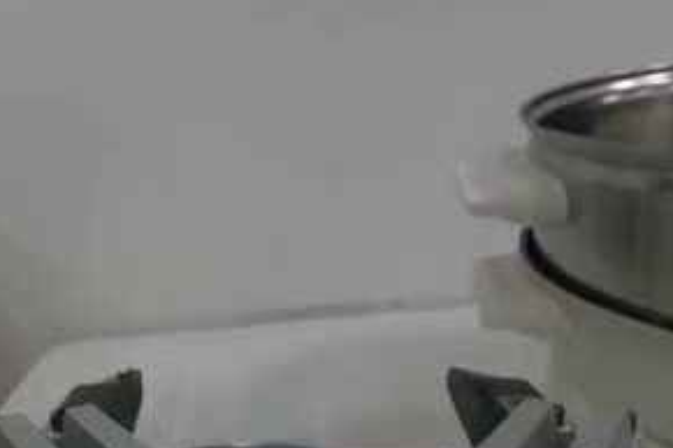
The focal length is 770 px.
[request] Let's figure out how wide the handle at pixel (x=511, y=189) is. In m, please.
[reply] 0.044 metres
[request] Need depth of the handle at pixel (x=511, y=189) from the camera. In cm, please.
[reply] 35.4 centimetres
